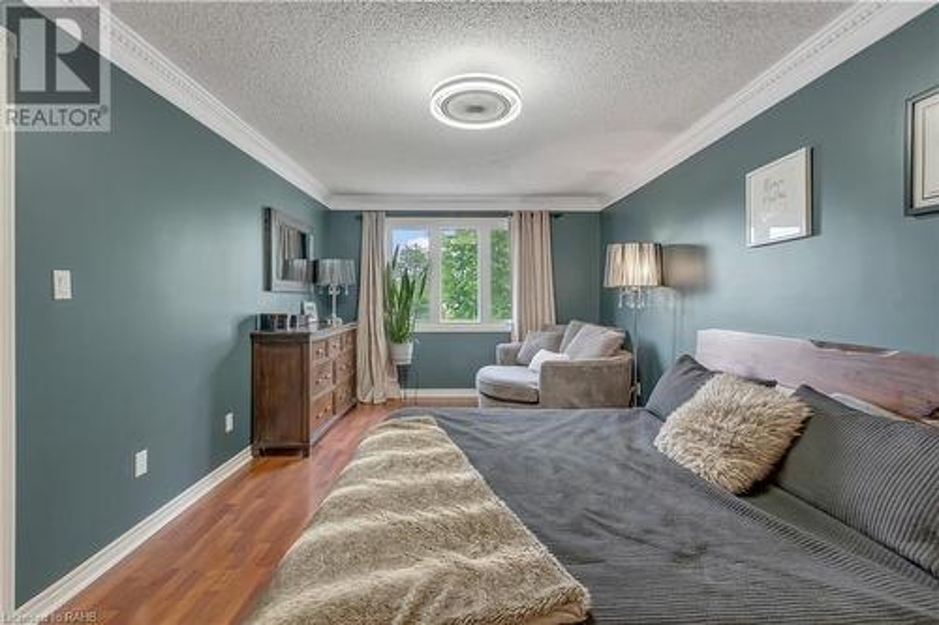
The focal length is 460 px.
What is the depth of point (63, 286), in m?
1.835
